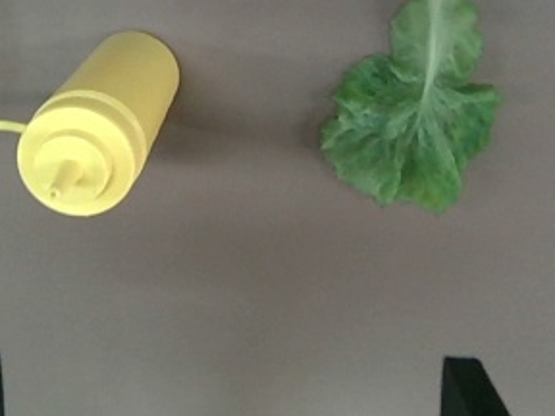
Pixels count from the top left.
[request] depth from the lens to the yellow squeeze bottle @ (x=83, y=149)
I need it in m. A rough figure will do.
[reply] approximately 0.37m
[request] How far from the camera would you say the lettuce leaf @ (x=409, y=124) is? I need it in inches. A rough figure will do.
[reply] approximately 21in
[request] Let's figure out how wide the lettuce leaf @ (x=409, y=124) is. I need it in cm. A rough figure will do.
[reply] approximately 11cm
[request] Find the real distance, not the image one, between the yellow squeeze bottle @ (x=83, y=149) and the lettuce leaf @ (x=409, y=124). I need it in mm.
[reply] approximately 243mm
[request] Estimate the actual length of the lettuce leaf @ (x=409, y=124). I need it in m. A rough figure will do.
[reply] approximately 0.15m
